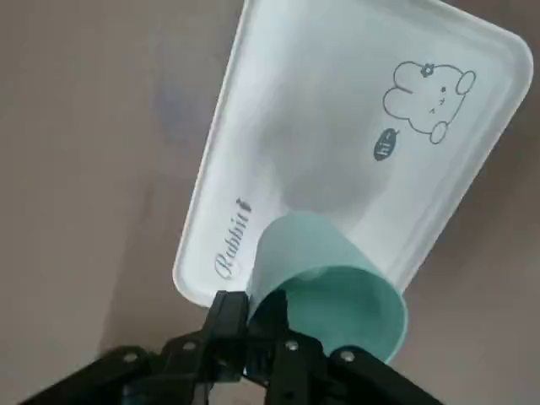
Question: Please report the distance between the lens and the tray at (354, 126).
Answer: Estimated at 26.7 cm.

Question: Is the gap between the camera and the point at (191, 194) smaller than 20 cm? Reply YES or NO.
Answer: NO.

